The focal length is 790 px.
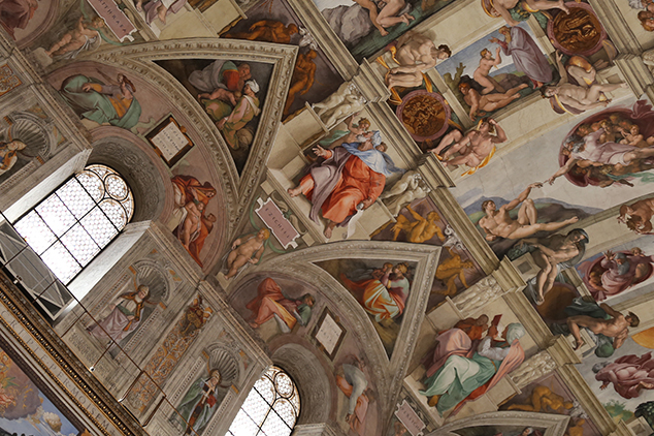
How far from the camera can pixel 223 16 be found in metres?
12.5

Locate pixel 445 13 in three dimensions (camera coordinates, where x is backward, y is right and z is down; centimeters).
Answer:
(-1291, 198, -341)

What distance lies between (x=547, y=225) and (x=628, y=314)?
2790 millimetres

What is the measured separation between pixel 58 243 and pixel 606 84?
903 cm

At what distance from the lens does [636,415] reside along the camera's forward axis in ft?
56.8

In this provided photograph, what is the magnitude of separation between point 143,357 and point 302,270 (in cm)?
399

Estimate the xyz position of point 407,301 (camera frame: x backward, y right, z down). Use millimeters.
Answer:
(-15127, 1556, 1580)

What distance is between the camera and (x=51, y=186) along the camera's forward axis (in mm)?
11125

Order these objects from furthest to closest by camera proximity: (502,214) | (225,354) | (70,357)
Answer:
1. (502,214)
2. (225,354)
3. (70,357)

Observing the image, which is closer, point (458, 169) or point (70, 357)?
point (70, 357)

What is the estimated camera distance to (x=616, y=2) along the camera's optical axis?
40.4ft

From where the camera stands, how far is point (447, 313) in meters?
15.5

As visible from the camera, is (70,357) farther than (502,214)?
No

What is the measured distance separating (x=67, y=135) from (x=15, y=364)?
135 inches

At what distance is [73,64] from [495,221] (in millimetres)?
8008

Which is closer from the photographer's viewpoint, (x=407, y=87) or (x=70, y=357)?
(x=70, y=357)

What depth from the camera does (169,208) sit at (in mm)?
12377

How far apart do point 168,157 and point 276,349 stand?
3737 mm

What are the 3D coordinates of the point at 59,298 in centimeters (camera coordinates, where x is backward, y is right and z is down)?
(-1013, -337, 100)

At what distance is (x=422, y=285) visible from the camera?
49.5ft

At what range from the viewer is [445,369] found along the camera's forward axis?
51.6 feet

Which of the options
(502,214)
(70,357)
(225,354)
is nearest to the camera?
(70,357)

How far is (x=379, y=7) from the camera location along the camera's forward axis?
1294 cm
